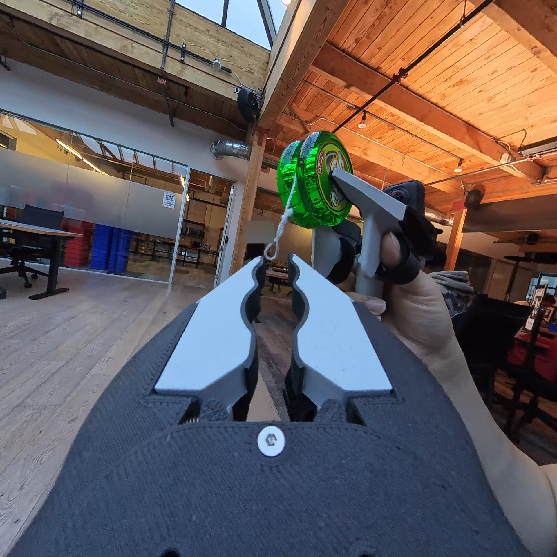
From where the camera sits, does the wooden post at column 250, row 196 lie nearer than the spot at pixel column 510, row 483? No.
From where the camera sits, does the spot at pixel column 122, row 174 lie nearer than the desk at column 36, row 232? No.
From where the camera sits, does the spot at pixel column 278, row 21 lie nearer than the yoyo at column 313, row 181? No.
